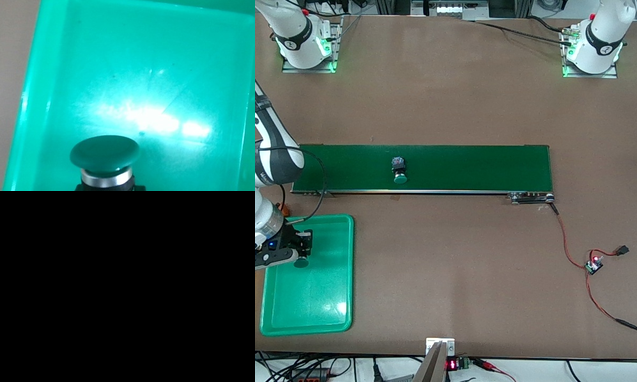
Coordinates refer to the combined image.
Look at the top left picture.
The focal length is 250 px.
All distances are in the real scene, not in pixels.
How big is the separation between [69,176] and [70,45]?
0.142 m

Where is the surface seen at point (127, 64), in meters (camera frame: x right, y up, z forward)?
(0.000, 0.033, 0.272)

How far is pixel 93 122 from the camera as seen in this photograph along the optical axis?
10.38 inches

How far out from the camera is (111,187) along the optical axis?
127 millimetres

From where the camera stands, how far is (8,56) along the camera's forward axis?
281 mm

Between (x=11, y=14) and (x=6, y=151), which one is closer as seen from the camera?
(x=6, y=151)

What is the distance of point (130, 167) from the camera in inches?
5.46

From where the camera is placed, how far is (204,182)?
9.75 inches

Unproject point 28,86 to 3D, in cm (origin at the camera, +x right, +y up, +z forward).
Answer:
(-9.7, 0.9, 24.4)

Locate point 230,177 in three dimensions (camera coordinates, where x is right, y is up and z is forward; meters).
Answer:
(0.106, -0.085, 0.247)

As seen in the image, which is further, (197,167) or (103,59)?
(103,59)

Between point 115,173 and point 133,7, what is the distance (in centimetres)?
20.7

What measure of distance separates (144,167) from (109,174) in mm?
131

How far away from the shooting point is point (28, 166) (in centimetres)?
25.0

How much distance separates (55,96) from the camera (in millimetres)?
270

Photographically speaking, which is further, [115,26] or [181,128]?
[115,26]

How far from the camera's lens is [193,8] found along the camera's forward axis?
27.7 cm

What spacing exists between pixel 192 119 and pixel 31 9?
0.218 metres

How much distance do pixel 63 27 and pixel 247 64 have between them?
0.671ft

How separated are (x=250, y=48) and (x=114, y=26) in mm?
149

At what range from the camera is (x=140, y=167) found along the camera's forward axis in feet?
0.831
